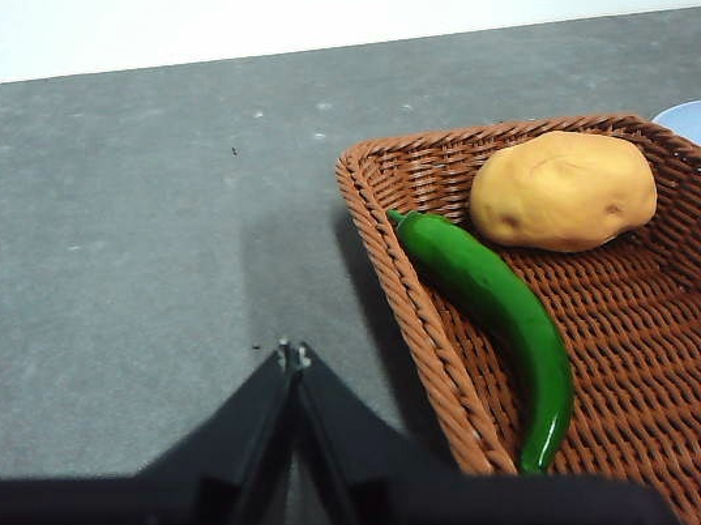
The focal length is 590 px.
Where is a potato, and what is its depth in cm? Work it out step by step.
Pixel: (560, 190)
Opposite edges: (558, 249), (569, 132)
Size in the image = √((569 - 558)² + (249 - 132)²) = 118 px
Real size ≈ 6.4 cm
Distance from the camera = focal length · real size / size in the image = 590 · 6.4 / 118 = 32.0 cm
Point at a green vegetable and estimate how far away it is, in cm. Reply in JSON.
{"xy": [473, 277], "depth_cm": 27.7}
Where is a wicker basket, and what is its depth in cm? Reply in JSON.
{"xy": [624, 299], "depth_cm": 29.9}
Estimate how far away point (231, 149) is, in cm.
52.0
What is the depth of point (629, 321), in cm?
28.6
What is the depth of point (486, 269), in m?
0.28
